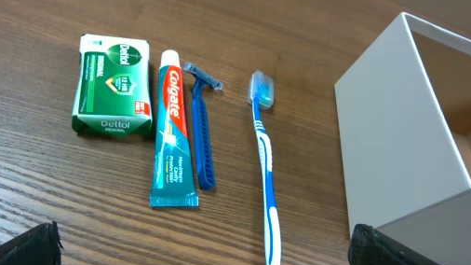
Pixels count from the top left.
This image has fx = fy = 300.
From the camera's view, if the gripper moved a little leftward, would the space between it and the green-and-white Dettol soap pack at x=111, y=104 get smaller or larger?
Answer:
smaller
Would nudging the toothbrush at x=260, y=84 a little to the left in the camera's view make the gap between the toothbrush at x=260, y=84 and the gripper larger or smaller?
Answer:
smaller
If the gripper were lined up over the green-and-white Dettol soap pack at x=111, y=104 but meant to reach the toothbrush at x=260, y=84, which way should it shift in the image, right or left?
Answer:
right
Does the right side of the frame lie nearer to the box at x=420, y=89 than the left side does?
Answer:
yes
